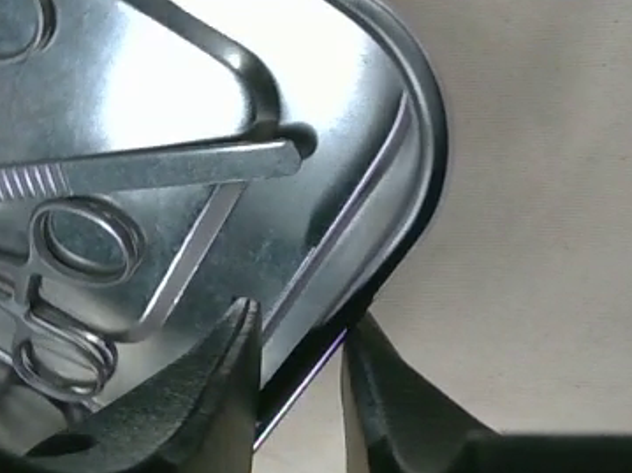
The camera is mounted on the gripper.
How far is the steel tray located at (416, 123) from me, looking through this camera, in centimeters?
14.9 centimeters
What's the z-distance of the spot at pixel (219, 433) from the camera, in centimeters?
9.5 centimeters
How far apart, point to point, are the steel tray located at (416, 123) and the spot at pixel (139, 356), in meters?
0.099 meters
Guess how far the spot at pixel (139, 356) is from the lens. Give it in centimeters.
18.9 centimeters
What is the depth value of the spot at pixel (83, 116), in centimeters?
16.2 centimeters
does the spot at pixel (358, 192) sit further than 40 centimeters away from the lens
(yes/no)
no
